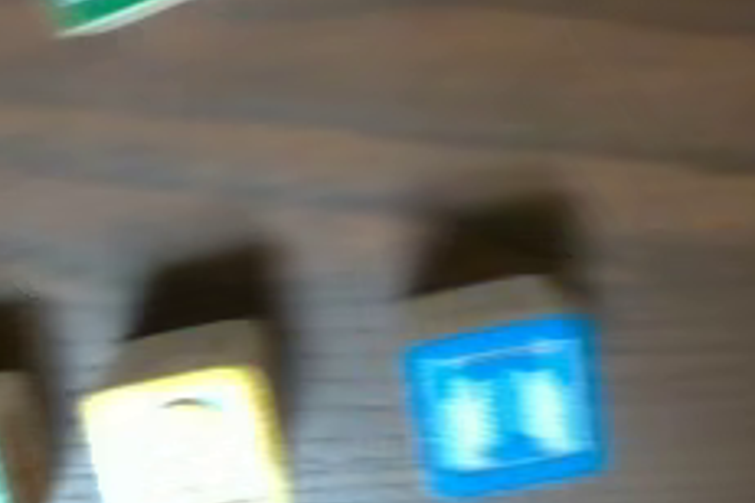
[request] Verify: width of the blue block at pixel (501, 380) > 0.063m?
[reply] Nope.
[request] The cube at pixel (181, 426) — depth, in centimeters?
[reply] Depth: 18.7cm.
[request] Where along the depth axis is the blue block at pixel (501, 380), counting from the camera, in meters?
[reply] 0.185m.
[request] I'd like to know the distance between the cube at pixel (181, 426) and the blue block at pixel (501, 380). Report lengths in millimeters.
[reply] Around 56mm, point to point.
